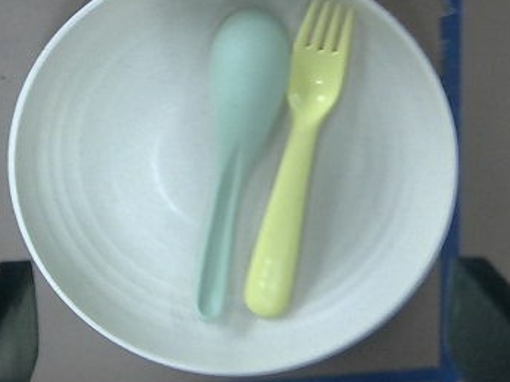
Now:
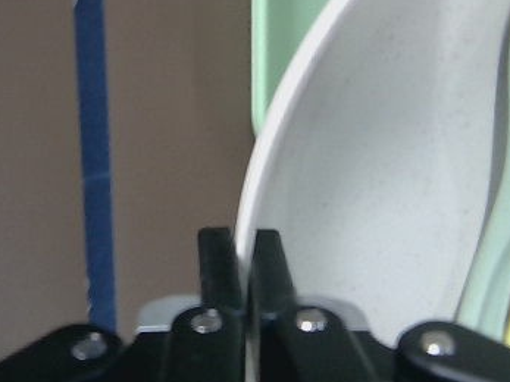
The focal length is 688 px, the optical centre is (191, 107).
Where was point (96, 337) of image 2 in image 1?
on the gripper
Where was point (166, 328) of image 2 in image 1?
on the gripper
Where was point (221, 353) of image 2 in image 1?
on the gripper
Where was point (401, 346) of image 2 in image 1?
on the gripper
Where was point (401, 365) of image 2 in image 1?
on the gripper
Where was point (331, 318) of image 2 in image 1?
on the gripper
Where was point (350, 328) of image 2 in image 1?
on the gripper
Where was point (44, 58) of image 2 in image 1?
out of view
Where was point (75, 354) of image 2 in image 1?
on the gripper
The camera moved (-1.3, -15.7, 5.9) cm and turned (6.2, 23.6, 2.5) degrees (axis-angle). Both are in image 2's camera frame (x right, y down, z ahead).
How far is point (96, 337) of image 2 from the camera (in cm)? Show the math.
Same point in image 1: it moves with the camera, so can't triangulate
Estimated depth ~ 10.9 cm
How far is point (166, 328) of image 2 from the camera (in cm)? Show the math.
Same point in image 1: it moves with the camera, so can't triangulate
Estimated depth ~ 11.3 cm
